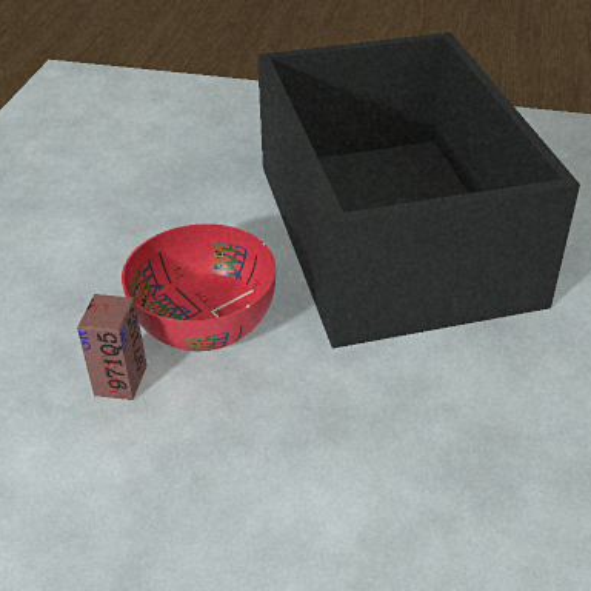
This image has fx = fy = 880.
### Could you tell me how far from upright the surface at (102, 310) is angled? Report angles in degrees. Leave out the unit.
90

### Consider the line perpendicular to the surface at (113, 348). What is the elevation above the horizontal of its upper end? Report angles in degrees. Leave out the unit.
0

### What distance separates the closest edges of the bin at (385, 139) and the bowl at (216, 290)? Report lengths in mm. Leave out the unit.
24

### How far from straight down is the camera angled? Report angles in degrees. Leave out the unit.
49

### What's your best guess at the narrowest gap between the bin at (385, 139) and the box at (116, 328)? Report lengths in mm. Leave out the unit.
108

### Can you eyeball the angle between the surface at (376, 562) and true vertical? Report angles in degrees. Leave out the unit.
90

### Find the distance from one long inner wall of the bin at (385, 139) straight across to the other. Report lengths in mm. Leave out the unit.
127

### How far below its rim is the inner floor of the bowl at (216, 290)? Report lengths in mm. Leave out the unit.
32

